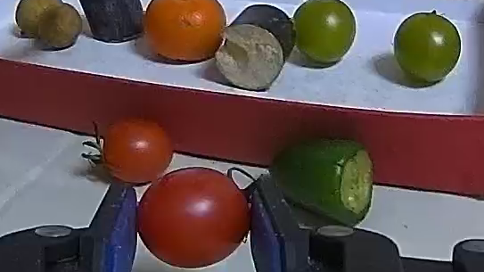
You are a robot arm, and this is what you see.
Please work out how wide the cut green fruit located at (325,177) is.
1.5 in
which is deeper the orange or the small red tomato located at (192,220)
the orange
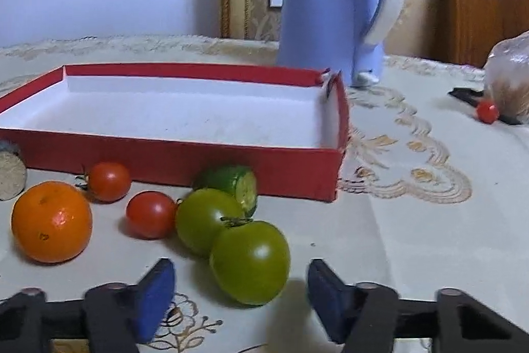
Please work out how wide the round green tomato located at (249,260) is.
1.3 in
